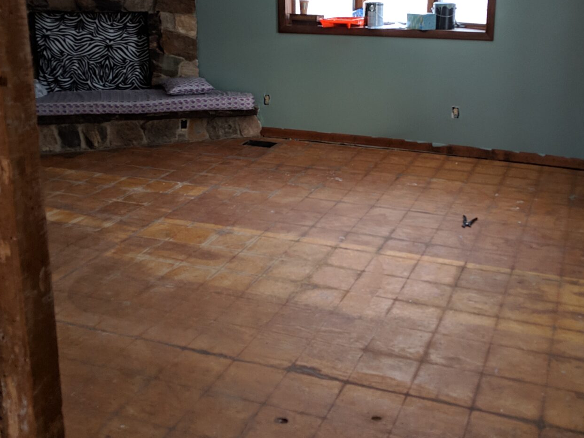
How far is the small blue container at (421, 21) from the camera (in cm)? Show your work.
Endpoints: (406, 22), (436, 22)
Actual size ≈ 23.6 cm
Apparent size = 436 - 406 = 30 px
Focal length ≈ 690 px
Distance = focal length * actual size / apparent size = 690 * 23.6 / 30 = 542.8 cm
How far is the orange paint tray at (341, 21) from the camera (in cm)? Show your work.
Endpoints: (319, 22), (364, 21)
Actual size ≈ 36.6 cm
Apparent size = sqrt((364 - 319)^2 + (22 - 21)^2) = 45 px
Distance = focal length * actual size / apparent size = 690 * 36.6 / 45 = 561.2 cm
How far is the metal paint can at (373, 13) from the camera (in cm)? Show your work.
Endpoints: (373, 1), (373, 28)
Actual size ≈ 21.4 cm
Apparent size = 28 - 1 = 27 px
Distance = focal length * actual size / apparent size = 690 * 21.4 / 27 = 546.9 cm
